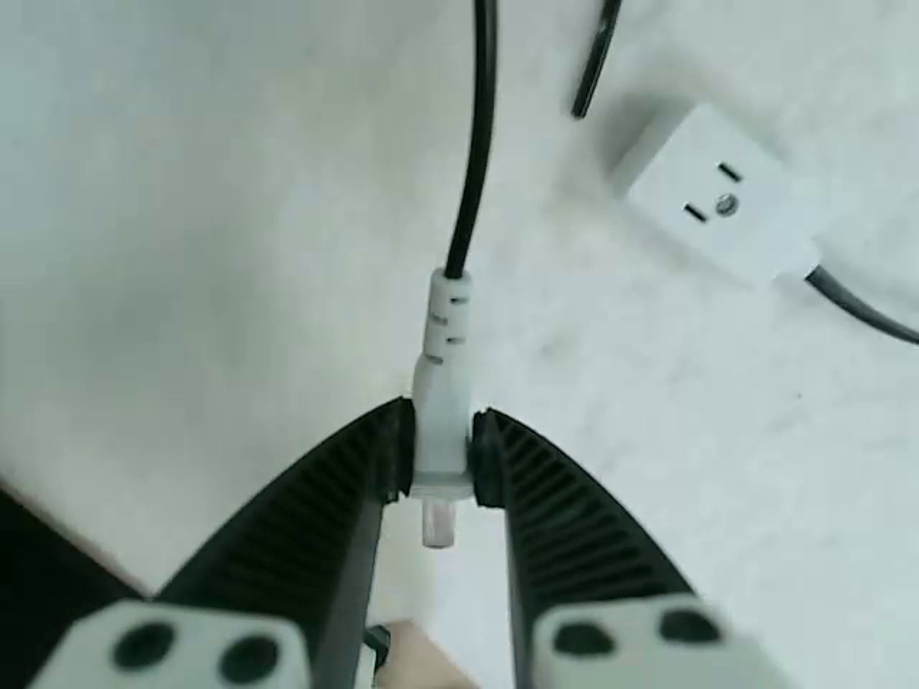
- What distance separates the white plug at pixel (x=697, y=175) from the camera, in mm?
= 159
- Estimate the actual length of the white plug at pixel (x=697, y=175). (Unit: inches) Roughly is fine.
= 2
